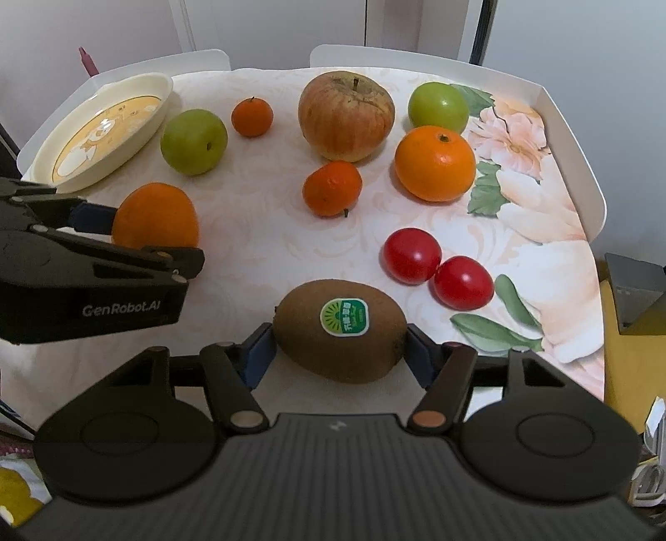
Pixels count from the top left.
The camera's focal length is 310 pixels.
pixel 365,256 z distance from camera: 0.189 metres
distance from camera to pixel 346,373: 0.120 metres
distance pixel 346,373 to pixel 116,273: 0.097 metres
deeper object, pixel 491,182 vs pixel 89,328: pixel 491,182
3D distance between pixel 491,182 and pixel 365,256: 0.127 metres
